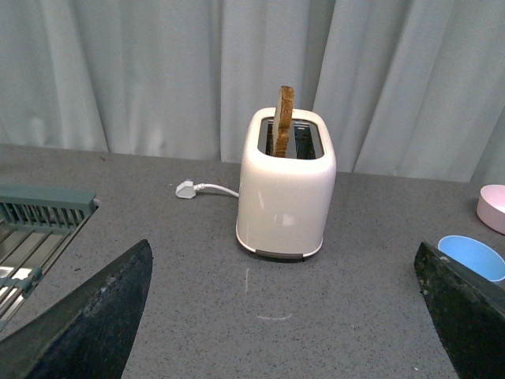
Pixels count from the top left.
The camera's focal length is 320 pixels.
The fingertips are 0.28 metres off the tabletop.
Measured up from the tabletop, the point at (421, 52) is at 0.27 metres.
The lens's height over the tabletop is 0.35 metres.
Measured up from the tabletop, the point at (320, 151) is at 0.16 metres.
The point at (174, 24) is 0.28 metres above the tabletop.
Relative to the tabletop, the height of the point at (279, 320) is 0.00 metres.
